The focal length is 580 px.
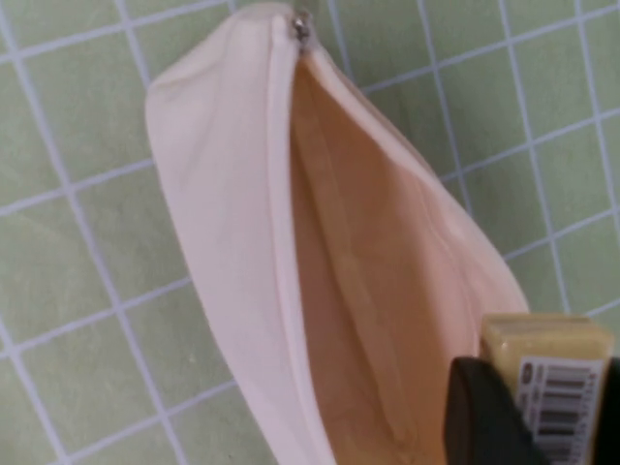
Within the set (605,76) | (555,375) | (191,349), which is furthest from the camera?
(605,76)

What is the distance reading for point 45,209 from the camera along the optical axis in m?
0.219

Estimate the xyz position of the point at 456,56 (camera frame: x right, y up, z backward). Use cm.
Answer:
(7.1, 8.4, -26.9)

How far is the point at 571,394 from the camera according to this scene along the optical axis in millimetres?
109

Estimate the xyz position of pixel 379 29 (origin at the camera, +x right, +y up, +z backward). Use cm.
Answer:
(3.4, 9.1, -25.4)

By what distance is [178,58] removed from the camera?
22.6 centimetres

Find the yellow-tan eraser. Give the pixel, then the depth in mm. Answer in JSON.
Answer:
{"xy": [547, 373], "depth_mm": 108}

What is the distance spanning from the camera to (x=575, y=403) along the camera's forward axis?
4.31 inches

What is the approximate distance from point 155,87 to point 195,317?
0.093 m

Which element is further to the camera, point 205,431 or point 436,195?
point 205,431

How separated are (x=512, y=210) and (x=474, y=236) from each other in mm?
119

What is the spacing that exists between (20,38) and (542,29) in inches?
9.04

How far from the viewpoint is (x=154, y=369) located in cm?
24.0

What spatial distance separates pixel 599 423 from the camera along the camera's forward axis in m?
0.110

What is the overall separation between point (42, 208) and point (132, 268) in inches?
1.56

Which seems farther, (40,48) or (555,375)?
(40,48)

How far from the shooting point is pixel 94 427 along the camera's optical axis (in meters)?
0.235

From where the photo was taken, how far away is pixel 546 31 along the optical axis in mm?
283
